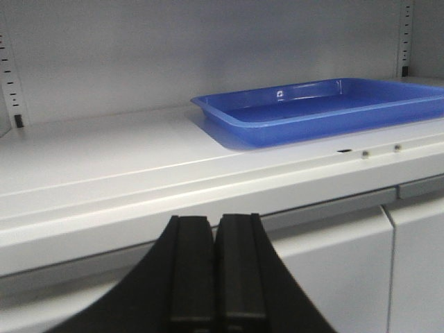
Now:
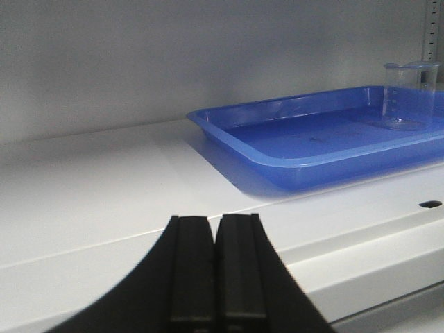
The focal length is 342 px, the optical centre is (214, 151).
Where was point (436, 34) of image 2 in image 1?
[410, 34]
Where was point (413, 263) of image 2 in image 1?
[322, 181]
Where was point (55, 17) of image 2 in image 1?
[88, 21]
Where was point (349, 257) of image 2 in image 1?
[283, 177]
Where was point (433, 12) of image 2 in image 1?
[408, 15]
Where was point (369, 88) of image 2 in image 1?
[341, 80]
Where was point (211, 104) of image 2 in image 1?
[212, 92]
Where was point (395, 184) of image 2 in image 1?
[330, 142]
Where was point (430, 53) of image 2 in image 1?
[406, 51]
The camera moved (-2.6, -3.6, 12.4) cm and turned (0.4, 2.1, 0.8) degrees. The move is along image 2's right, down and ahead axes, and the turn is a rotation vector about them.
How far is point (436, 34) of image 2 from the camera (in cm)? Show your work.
In image 1: (410, 34)
Lens distortion: small
Without the rotation = (410, 34) rotated by (-0.4, -2.1, -0.8) degrees = (392, 36)
Shift in x = 392 - 436 = -44 px
Pixels from centre = 392 - 214 = 178 px
Depth = (focal length * move right - pixels from centre * move ahead) / shift = (342 * (-2.6) - 178 * 12.4) / (-44) = (-889.2 - 2207.2) / (-44) = -3096.4 / (-44) = 70.4 cm
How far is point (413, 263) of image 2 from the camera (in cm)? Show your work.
In image 1: (322, 181)
Lens distortion: small
Without the rotation = (322, 181) rotated by (-0.4, -2.1, -0.8) degrees = (309, 182)
Shift in x = 309 - 413 = -104 px
Pixels from centre = 309 - 214 = 95 px
Depth = (focal length * move right - pixels from centre * move ahead) / shift = (342 * (-2.6) - 95 * 12.4) / (-104) = (-889.2 - 1178) / (-104) = -2067.2 / (-104) = 19.9 cm
